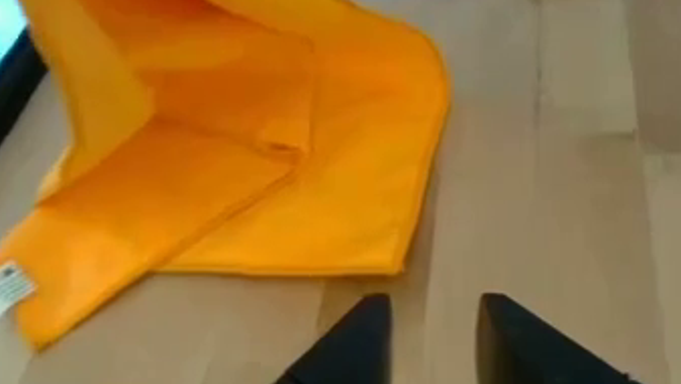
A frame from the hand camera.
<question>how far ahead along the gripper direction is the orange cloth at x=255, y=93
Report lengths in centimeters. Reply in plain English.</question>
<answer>Along where the gripper points, the separation between its tips and the orange cloth at x=255, y=93 is 26.8 cm.</answer>
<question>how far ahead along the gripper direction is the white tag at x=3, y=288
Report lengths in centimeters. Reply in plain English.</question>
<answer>Along where the gripper points, the separation between its tips and the white tag at x=3, y=288 is 19.1 cm.</answer>
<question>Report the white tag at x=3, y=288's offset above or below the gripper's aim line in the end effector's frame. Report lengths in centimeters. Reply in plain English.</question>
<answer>In the tool frame, the vertical correction needed to align with the white tag at x=3, y=288 is 8.8 cm down.</answer>
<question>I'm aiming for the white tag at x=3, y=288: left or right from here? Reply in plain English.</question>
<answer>Relative to the end effector, the white tag at x=3, y=288 falls on the left.</answer>
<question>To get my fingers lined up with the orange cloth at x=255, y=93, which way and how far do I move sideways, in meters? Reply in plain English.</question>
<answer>The side-to-side move that centers the gripper on the orange cloth at x=255, y=93 is 0.080 m left.</answer>
